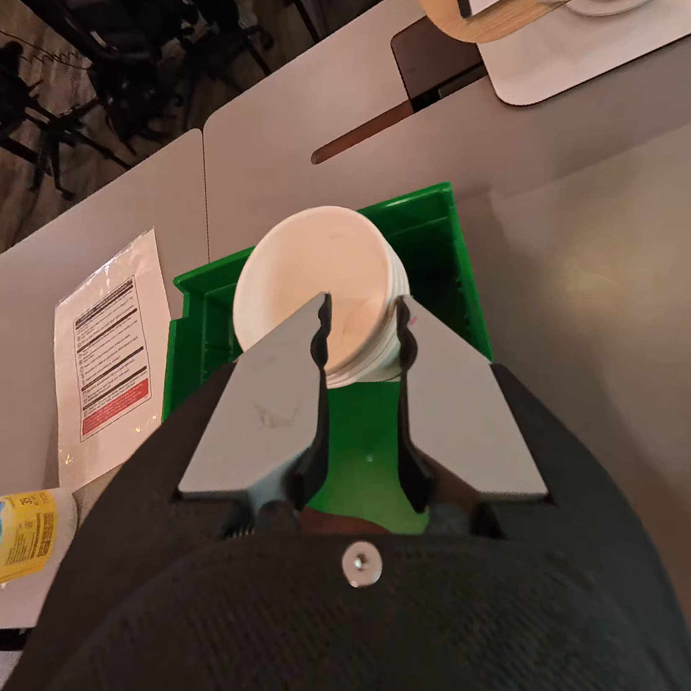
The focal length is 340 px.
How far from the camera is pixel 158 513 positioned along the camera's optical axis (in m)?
0.064

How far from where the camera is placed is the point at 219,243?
1.330 feet

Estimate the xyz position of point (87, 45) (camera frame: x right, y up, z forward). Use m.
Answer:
(-1.345, 1.584, 1.783)

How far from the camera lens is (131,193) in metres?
0.513

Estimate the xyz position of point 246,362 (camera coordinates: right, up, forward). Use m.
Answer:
(-0.027, -0.004, 0.097)

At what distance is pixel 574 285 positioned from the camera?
23.0 centimetres

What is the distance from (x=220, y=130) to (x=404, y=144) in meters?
0.278

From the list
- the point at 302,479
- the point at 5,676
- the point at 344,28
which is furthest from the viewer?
the point at 5,676

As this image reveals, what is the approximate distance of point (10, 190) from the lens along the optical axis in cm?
272.2

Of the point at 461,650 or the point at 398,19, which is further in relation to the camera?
the point at 398,19

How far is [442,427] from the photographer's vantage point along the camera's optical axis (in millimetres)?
76

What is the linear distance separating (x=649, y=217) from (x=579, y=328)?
0.090m

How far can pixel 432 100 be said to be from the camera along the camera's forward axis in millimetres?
320

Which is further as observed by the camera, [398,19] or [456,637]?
[398,19]

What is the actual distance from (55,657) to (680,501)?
27.3cm

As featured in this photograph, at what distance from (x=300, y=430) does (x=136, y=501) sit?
32 millimetres

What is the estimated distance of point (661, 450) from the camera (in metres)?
0.194

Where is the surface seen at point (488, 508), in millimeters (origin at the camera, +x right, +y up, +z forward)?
(26, -29, 62)

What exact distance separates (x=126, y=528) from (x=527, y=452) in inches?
2.97

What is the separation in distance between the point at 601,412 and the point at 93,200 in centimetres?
72.0

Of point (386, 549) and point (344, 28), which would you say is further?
point (344, 28)

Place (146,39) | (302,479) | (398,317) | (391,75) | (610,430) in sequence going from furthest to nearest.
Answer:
(146,39) → (391,75) → (610,430) → (398,317) → (302,479)

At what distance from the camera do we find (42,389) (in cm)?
50.6
